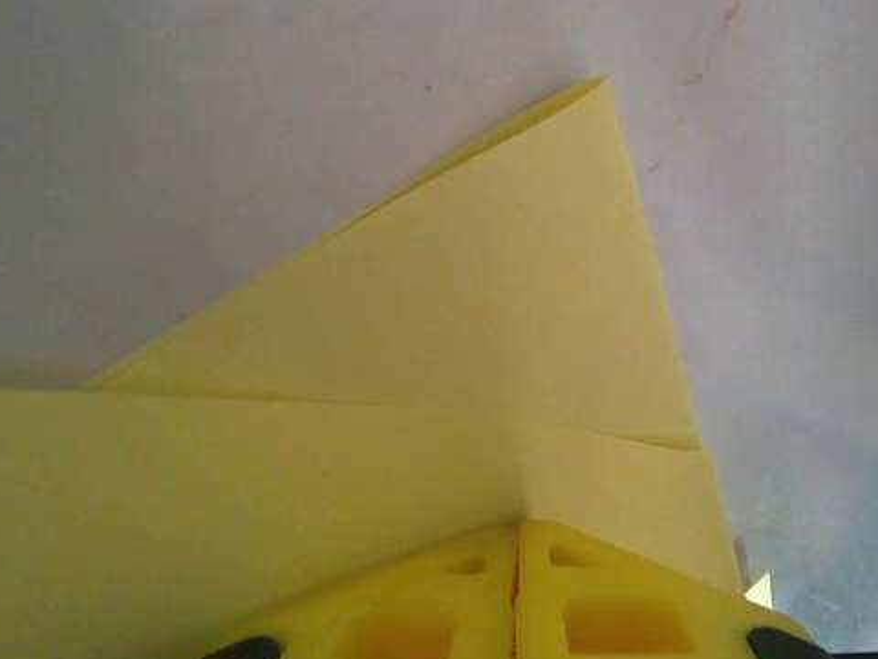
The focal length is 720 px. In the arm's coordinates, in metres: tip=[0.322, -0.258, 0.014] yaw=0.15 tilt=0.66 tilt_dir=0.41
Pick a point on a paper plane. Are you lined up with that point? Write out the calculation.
Paper plane: at (463, 312)
Going straight down, the gripper lands at: (508, 555)
Error right in the image ≈ -0.006 m
Error up in the image ≈ 0.035 m
Image right, in the arm's axes = (cos(yaw), sin(yaw)) = (cos(0.15), sin(0.15)) = (0.989, 0.149)
Image up, in the arm's axes = (-sin(yaw), cos(yaw)) = (-0.149, 0.989)
Move = error right * image right + error up * image up = -0.006 * (0.989, 0.149) + 0.035 * (-0.149, 0.989) = (-0.011, 0.034) m
New position = tip + move = (0.322, -0.258) + (-0.011, 0.034) = (0.311, -0.224) m
Length of the move = sqrt((-0.011)^2 + 0.034^2) = 0.036 m
Lined up (within 0.02 m)? 0.036 >= 0.02, so no
